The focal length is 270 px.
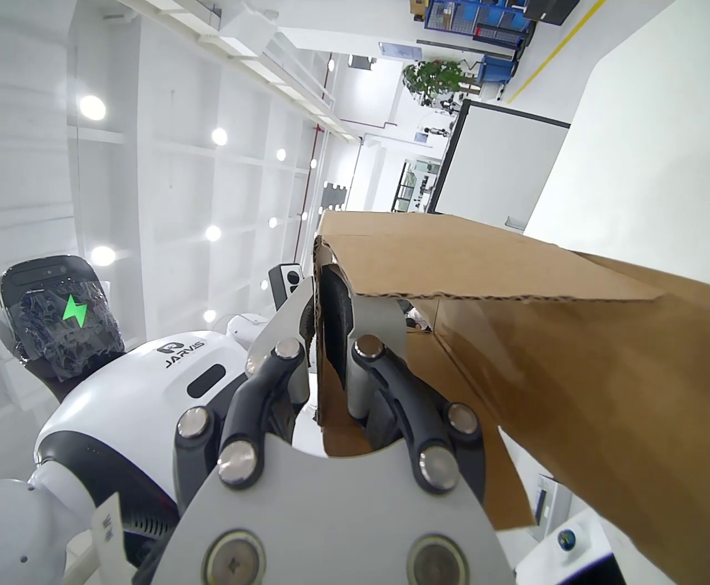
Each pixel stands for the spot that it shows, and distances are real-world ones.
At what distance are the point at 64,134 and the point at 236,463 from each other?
14.784ft

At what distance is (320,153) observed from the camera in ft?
24.12

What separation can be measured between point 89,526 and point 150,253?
4423 millimetres

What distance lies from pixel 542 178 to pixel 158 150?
4613 mm

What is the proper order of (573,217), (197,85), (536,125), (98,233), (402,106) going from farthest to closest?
(402,106) → (197,85) → (98,233) → (536,125) → (573,217)

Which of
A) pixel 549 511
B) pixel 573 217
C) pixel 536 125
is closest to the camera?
pixel 573 217

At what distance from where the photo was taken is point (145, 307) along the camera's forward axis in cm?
386.8

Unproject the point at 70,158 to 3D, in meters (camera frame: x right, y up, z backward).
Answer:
(-3.216, 1.471, -2.916)

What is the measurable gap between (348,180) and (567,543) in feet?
25.10

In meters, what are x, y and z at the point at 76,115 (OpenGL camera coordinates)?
(-3.149, 1.984, -2.876)

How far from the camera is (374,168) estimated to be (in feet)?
22.96

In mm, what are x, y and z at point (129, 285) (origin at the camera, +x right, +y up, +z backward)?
(-3099, -19, -3771)

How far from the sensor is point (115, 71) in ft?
10.39

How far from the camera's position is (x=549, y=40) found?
2.83 meters

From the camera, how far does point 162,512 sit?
0.966ft

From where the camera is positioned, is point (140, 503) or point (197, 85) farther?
point (197, 85)

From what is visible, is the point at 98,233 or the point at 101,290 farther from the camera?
the point at 98,233

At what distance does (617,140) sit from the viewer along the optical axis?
378 mm

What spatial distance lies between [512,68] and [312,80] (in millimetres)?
4198

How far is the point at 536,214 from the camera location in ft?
2.03

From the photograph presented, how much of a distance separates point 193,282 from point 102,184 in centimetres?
186.2

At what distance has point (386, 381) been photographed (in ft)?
0.25

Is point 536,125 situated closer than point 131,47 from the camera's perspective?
Yes
